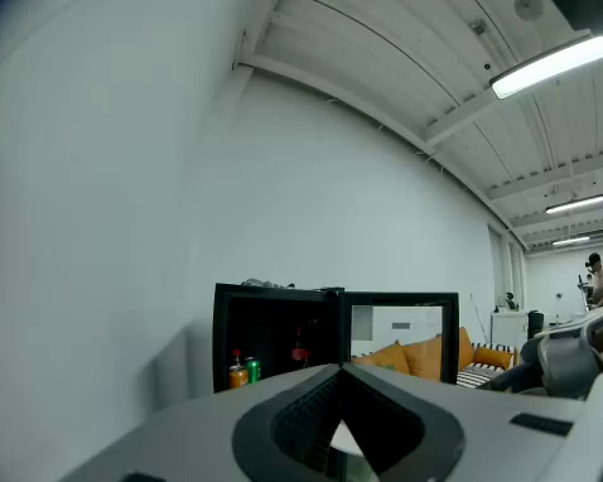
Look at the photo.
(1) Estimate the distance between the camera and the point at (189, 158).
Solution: 1.05 meters
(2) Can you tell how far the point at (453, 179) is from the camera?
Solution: 2.13 meters
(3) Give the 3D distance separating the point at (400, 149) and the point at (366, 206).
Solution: 0.99 meters
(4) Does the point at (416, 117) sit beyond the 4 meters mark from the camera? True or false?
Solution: false
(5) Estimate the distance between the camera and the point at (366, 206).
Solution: 1.42 meters
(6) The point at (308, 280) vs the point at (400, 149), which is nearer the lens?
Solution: the point at (308, 280)
